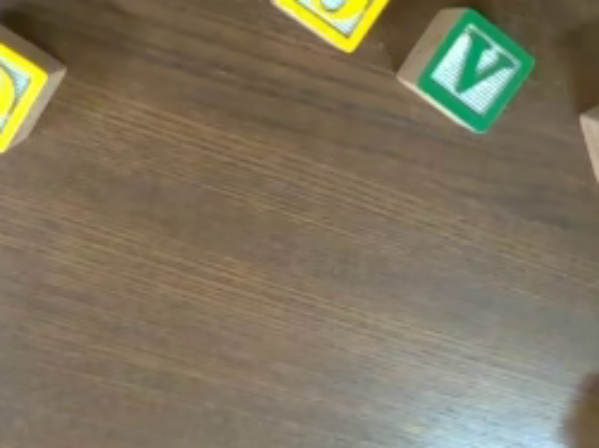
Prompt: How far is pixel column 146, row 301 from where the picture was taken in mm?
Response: 294 mm

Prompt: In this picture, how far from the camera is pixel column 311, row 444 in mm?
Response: 315 mm

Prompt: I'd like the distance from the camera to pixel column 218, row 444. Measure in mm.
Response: 312 mm

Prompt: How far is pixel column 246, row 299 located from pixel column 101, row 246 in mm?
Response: 57 mm

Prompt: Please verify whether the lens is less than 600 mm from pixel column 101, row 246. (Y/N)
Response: Y

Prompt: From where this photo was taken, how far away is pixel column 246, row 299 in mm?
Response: 296 mm

